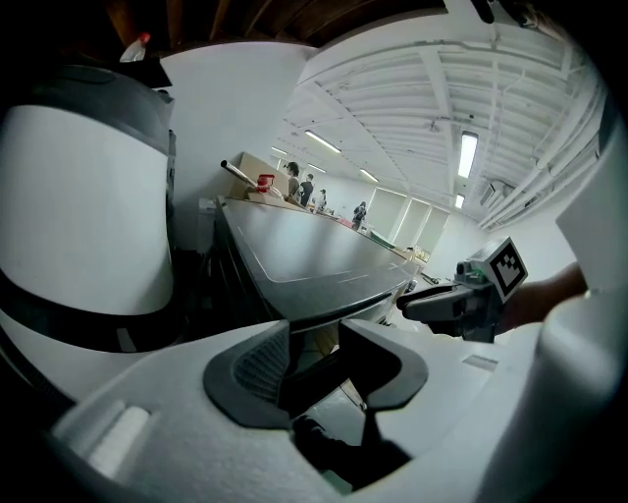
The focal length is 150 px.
Input: which one is more distant the point at (x=341, y=213) or the point at (x=225, y=221)
Output: point at (x=341, y=213)
Input: Range to the point at (x=404, y=159)? Answer in m. A rough figure will do. Digits only.
Output: 3.1
Input: Distance of the point at (x=286, y=118) from the lens? Answer in m. A rough figure will do. Digits only.
Output: 3.1
Input: Depth of the point at (x=434, y=166) from the viewer? Answer in m. A rough figure will do. Digits only.
Output: 2.6
Input: Estimate the camera's range to the point at (x=375, y=165). Answer in m. A rough figure will do. Digits only.
Output: 4.3
